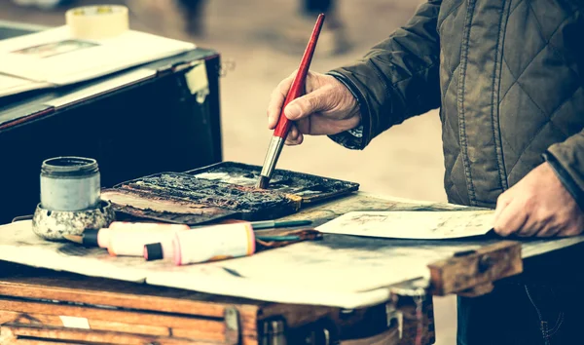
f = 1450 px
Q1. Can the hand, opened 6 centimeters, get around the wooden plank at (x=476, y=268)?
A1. Yes.

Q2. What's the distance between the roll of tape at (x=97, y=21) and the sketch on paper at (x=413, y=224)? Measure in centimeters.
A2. Approximately 78.0 centimeters.

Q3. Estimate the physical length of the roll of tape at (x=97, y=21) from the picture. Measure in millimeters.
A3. Approximately 97 millimeters.

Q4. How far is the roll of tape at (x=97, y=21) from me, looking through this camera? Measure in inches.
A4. Approximately 89.6 inches.

